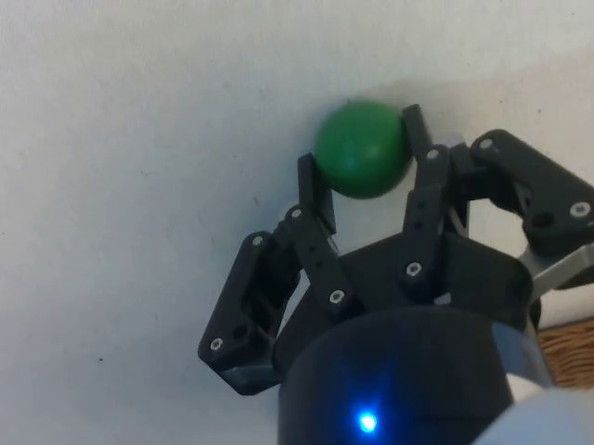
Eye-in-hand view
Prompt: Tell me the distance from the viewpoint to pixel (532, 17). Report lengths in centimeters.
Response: 23.1 cm

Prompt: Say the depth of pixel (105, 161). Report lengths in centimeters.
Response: 27.6 cm

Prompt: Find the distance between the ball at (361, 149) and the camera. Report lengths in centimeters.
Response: 21.8 cm

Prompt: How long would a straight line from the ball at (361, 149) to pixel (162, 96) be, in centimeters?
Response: 9.7 cm

